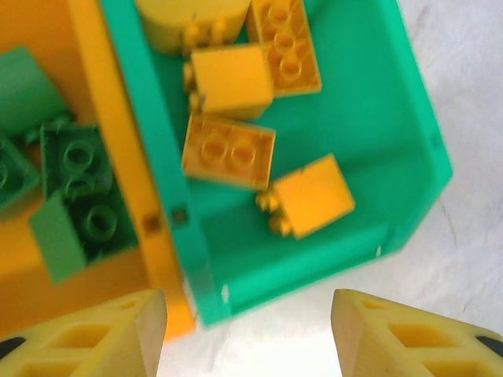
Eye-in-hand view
Operator: If the gripper were to line up with the green bin @ [314, 259], would it shift left or right?
Robot: Going by the photo, right.
Operator: What's the along-axis gap between the gripper tips and the green bin @ [314, 259]? Give it in centimeters.
Robot: Around 5.4 cm forward.
Operator: How far am I from the orange-yellow bin @ [114, 126], measured at the fingertips? Give it in centimeters.
Robot: The gap is 7.5 cm.
